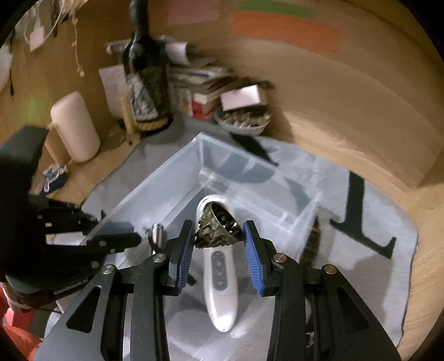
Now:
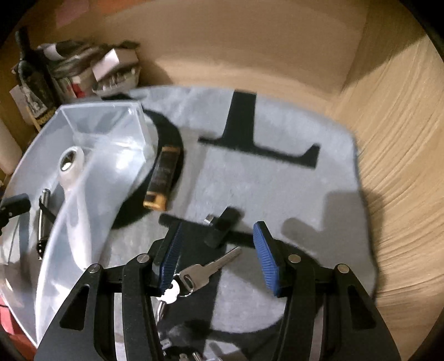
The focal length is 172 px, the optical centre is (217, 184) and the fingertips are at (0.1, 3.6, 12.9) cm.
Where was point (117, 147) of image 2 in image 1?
[262, 209]
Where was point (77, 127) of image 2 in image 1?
[207, 163]
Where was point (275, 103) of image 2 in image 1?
[376, 193]
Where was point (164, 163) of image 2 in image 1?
[311, 242]
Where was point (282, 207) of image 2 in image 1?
[369, 287]
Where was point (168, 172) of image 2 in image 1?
[313, 251]
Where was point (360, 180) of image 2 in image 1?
[412, 269]
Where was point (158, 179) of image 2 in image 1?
[307, 257]
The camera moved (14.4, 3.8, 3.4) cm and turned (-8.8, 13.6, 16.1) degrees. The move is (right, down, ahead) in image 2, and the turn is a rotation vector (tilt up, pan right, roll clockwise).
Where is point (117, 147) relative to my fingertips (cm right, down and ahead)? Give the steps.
Same point in image 1: (262, 209)
Lens distortion: too large to triangulate
Depth ≈ 20.2 cm
Right of the camera ≈ -13.7 cm
Down from the camera ≈ -5.0 cm
From the fingertips = (right, down, depth) − fingertips = (-13.7, -5.0, 20.2) − (0.1, 3.6, 12.9) = (-13.8, -8.6, 7.3) cm
Would closing now pinch that exact spot? no
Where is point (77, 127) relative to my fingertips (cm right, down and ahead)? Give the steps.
Same point in image 1: (207, 163)
Lens distortion: too large to triangulate
Depth ≈ 19.1 cm
Right of the camera ≈ -22.0 cm
Down from the camera ≈ -8.9 cm
From the fingertips = (right, down, depth) − fingertips = (-22.0, -8.9, 19.1) − (0.1, 3.6, 12.9) = (-22.1, -12.5, 6.2) cm
Would closing now pinch that exact spot? no
